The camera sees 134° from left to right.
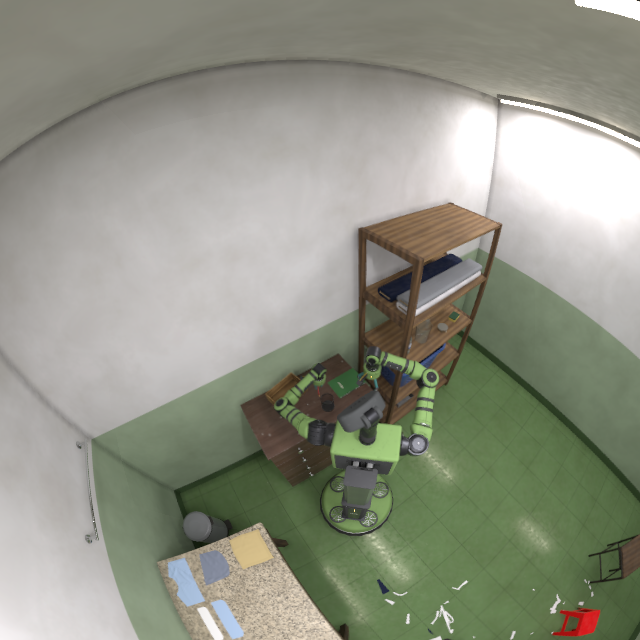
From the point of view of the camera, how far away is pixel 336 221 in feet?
4.477

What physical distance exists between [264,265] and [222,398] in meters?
0.910

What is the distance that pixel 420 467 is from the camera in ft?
6.762

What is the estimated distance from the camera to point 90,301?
0.875 metres

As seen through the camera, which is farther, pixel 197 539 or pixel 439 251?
pixel 197 539

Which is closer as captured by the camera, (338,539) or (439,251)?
(439,251)

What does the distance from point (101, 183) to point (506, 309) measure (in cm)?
322.0

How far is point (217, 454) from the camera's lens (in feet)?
6.385

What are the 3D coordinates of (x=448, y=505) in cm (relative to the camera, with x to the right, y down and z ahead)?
(107.7, 155.5, 175.4)

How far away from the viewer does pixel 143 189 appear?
79.3 cm

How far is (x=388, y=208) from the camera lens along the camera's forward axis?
149.9cm

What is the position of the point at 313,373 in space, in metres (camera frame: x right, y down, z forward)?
(-0.035, 0.286, 1.446)

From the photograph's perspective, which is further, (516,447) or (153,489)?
(516,447)

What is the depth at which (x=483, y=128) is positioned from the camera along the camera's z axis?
1510 millimetres

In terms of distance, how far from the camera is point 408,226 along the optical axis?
56.62 inches

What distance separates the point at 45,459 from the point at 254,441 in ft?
5.384

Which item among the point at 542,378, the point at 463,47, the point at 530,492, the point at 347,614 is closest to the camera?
the point at 463,47

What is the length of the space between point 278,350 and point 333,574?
1.808 metres

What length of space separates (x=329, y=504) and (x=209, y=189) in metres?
2.114

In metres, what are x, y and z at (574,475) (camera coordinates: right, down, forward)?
(2.542, 1.553, 1.562)

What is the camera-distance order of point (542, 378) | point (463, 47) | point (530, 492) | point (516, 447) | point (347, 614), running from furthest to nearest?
1. point (542, 378)
2. point (516, 447)
3. point (530, 492)
4. point (347, 614)
5. point (463, 47)

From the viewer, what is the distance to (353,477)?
935 mm

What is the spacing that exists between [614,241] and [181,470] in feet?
12.660
